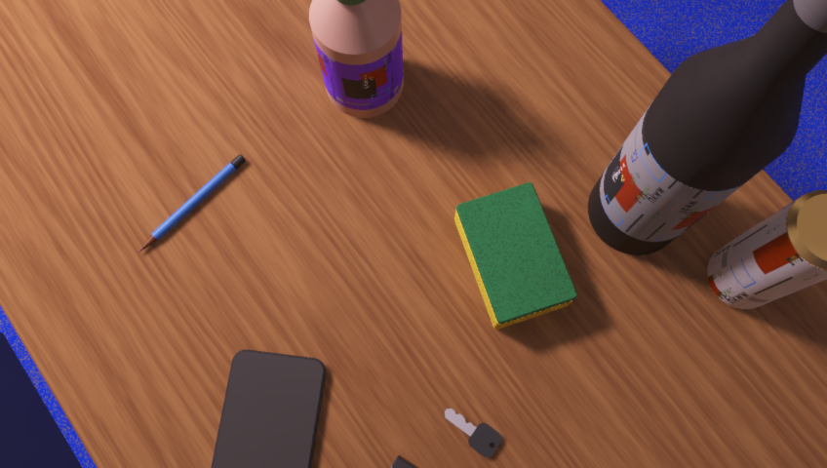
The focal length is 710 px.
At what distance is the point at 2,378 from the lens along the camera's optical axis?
1.14 m

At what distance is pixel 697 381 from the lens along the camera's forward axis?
1.780 feet

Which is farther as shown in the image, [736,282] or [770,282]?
[736,282]

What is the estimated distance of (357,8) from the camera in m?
0.49

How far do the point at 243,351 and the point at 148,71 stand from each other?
0.866 ft

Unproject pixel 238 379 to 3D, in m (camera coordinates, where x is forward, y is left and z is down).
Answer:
(0.535, 0.132, 0.110)

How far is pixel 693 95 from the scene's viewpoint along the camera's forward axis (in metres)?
0.38

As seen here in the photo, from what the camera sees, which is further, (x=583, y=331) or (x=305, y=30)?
(x=305, y=30)

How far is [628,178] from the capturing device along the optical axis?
1.570ft

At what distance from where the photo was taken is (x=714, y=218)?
1.903 ft

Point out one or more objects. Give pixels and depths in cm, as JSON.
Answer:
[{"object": "pen", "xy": [194, 201], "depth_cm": 57.6}, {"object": "key", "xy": [476, 434], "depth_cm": 52.8}]

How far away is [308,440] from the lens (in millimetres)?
522

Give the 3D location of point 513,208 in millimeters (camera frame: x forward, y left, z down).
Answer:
(548, -77, -20)

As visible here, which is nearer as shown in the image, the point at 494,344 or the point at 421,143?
the point at 494,344

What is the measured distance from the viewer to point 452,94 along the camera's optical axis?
0.61 metres

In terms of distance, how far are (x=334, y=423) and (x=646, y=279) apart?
269mm

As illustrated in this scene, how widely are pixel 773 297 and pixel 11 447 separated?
101.7cm

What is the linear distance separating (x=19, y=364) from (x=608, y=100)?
1.11 meters
